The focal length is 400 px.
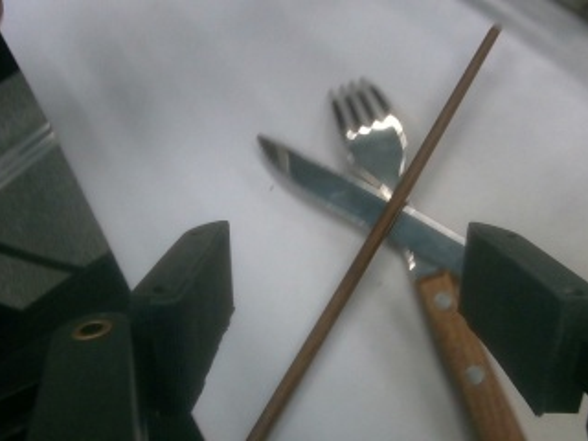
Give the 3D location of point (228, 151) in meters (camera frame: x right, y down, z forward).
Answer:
(-0.032, -0.035, 0.202)

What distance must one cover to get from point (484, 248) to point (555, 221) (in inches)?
3.44

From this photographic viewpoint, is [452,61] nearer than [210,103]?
Yes

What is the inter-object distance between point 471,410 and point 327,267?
7.4 cm

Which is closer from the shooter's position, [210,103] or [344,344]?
[344,344]

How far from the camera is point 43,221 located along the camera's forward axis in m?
1.06

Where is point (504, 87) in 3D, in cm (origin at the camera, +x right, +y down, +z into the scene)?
(9.5, -6.0, 17.5)

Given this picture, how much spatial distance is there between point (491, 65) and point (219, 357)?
0.587ft

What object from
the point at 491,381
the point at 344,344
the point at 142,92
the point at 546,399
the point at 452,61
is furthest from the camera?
the point at 142,92

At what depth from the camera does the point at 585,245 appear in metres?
0.15

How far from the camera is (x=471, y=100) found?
17.7 cm

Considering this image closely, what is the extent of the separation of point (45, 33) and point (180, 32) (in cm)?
10.2

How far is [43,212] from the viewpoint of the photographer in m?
1.07

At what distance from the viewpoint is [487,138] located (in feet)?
0.56

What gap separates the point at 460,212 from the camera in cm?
16.2

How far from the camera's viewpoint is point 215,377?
0.17m

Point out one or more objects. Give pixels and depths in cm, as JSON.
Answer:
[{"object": "knife", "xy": [399, 239], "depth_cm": 15.9}]

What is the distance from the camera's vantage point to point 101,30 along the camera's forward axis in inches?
10.04
